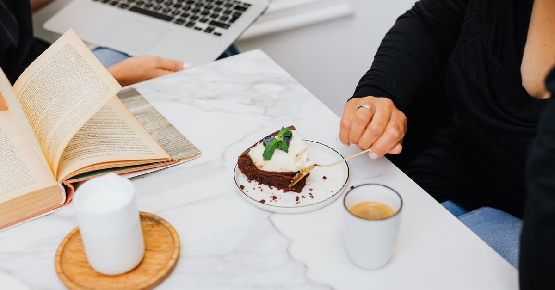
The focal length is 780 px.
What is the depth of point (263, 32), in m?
2.027
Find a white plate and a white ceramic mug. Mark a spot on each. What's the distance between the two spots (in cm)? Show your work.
White plate: at (310, 191), depth ~ 101.2 cm
White ceramic mug: at (110, 224), depth ~ 84.5 cm
Difference in the image plane ~ 22.7 cm
Depth difference = 101.2 - 84.5 = 16.7 cm
Straight-line distance = sqrt(difference in the image plane**2 + depth difference**2) = sqrt(22.7**2 + 16.7**2) = 28.2 cm
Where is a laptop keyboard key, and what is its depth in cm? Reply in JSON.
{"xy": [151, 13], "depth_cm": 165.1}
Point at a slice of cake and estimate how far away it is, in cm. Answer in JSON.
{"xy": [276, 160], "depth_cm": 100.1}
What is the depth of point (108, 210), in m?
0.844
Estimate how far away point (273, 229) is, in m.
0.961
